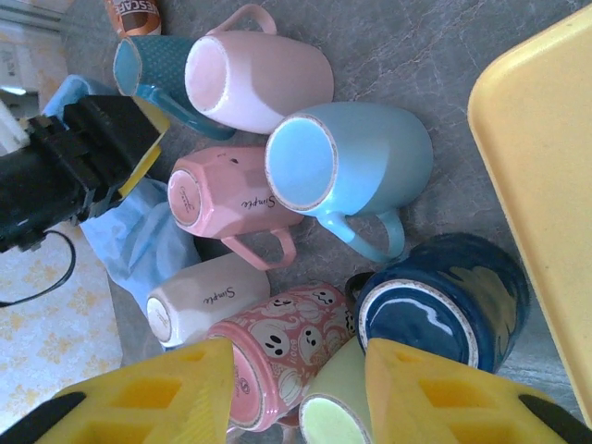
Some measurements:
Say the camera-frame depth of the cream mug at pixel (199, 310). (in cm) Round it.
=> It's about 34 centimetres away.
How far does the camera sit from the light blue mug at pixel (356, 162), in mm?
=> Roughly 203 millimetres from the viewpoint.
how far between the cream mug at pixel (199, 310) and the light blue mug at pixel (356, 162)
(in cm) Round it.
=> roughly 22 centimetres
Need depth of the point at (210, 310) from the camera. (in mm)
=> It's roughly 345 millimetres from the lens.
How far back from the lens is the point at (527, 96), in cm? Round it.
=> Looks like 22 centimetres.
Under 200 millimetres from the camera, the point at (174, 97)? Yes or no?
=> No
